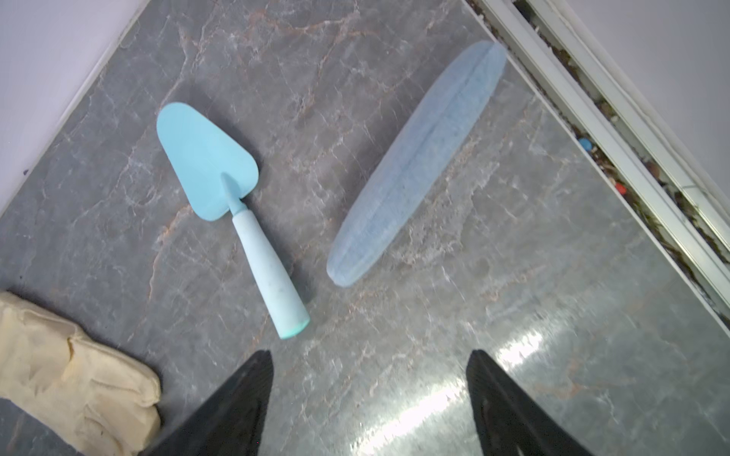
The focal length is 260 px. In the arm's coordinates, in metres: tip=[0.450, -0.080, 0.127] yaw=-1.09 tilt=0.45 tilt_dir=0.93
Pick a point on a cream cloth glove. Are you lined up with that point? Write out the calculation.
Cream cloth glove: at (89, 391)
Going straight down, the gripper lands at: (396, 281)
Error right in the image ≈ -0.326 m
Error up in the image ≈ -0.132 m
Image right, in the arm's axes = (cos(yaw), sin(yaw)) = (cos(-1.09), sin(-1.09)) = (0.462, -0.887)
Image up, in the arm's axes = (-sin(yaw), cos(yaw)) = (0.887, 0.462)
Move = error right × image right + error up × image up = -0.326 × (0.462, -0.887) + (-0.132) × (0.887, 0.462) = (-0.268, 0.228) m
Target = tip + move = (0.450, -0.080) + (-0.268, 0.228) = (0.182, 0.148) m
Length of the move = √((-0.268)² + 0.228²) = 0.352 m
Lined up (within 0.02 m)? 0.352 ≥ 0.02, so no
